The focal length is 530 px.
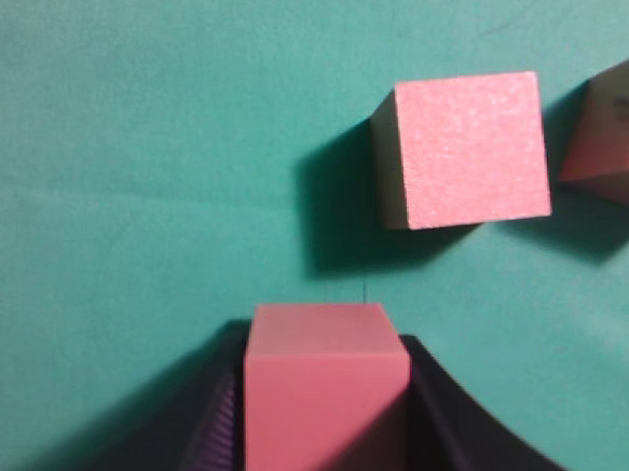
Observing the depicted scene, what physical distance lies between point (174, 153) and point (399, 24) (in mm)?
69

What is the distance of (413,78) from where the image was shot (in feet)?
0.459

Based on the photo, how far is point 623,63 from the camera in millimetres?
129

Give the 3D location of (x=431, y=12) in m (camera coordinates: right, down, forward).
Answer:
(0.031, -0.060, 0.140)

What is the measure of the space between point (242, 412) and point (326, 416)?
18 millimetres

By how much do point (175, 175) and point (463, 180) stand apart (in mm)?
72

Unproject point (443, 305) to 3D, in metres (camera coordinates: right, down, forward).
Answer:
(0.034, 0.019, 0.141)

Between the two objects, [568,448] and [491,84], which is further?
[568,448]

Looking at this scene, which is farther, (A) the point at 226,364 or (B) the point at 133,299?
(B) the point at 133,299

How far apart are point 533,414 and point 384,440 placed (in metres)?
0.062

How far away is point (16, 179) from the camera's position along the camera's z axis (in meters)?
0.135

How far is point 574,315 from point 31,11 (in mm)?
162

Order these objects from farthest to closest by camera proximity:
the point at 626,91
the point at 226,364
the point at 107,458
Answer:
1. the point at 626,91
2. the point at 226,364
3. the point at 107,458

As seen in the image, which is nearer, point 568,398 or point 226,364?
point 226,364

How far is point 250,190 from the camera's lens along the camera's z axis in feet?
0.452

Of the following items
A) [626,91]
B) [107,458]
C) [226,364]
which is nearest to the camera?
[107,458]

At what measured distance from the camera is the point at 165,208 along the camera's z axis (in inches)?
5.38

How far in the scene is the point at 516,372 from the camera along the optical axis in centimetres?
14.2

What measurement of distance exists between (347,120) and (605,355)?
93 millimetres

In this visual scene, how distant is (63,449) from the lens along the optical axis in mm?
136

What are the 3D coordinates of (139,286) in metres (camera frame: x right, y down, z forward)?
(-0.044, 0.013, 0.137)

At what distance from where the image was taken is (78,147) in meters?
0.136

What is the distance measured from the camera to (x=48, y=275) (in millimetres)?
135
